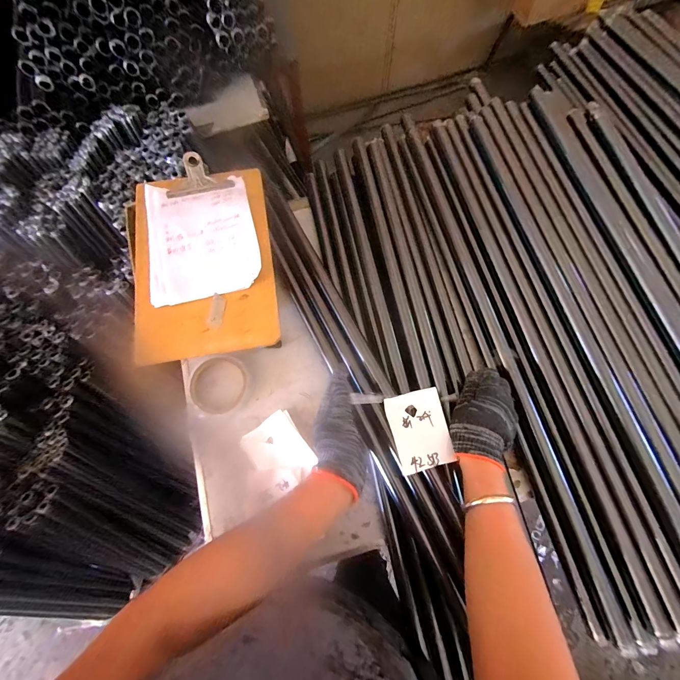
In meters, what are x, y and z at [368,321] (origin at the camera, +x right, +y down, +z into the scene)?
(0.048, -0.031, 0.516)

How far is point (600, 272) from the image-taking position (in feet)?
1.63

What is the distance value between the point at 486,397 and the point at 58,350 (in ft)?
2.48

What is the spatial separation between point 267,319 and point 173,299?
5.36 inches

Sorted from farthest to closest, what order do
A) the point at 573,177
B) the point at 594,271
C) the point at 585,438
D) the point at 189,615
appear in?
1. the point at 573,177
2. the point at 594,271
3. the point at 585,438
4. the point at 189,615

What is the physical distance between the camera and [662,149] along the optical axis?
610 millimetres

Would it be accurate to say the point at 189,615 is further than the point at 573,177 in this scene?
No

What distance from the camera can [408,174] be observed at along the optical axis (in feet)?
1.97

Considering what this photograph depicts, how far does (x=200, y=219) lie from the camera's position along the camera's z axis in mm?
458

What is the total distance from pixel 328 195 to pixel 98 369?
0.55m

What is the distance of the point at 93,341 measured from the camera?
61.5 centimetres

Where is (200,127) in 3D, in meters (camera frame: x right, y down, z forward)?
(-0.293, -0.444, 0.651)

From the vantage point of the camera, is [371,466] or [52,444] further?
[52,444]

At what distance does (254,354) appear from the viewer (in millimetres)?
515

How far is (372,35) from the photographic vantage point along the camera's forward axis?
149.2cm

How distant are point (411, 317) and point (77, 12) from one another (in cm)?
73.0

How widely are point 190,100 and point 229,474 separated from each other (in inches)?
29.79

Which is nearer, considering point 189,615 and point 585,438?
point 189,615

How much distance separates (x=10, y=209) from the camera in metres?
0.58

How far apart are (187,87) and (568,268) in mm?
815

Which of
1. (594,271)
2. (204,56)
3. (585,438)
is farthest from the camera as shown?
(204,56)

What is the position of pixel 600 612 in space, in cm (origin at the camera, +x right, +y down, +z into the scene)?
(32.9, 34.5, 39.3)

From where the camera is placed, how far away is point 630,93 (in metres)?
0.63
